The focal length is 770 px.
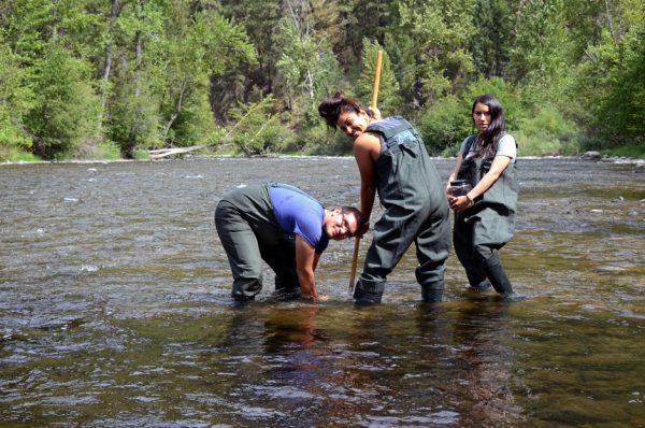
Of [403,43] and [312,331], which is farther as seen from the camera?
[403,43]

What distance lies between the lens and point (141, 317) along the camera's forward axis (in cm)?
552

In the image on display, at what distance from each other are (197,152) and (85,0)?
13.7 m

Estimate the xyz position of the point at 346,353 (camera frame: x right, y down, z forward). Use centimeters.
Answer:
(14, 81, 449)

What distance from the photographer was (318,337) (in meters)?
4.91

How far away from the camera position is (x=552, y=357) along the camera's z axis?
4328 mm

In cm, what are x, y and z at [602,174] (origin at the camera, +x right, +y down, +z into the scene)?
(848, -119, 2336)

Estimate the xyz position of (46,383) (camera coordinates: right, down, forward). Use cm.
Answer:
(-139, 85, 388)

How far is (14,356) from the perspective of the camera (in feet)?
14.5

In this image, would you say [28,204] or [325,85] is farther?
[325,85]

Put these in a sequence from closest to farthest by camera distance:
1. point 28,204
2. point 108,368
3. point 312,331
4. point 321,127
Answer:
point 108,368, point 312,331, point 28,204, point 321,127

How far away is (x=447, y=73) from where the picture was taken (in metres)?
71.4

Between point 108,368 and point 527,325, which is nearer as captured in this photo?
point 108,368

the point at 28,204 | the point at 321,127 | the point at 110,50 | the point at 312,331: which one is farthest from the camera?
the point at 321,127

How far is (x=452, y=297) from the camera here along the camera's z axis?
633 centimetres

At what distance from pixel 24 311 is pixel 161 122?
48032 millimetres

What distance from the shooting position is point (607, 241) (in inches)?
368

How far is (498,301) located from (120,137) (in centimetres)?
4212

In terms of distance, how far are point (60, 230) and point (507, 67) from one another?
58.4 metres

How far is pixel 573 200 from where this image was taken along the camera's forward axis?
15250mm

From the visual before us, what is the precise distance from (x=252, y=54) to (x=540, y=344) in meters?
52.6

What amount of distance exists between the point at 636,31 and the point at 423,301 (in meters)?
38.4

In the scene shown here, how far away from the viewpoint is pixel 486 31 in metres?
68.1
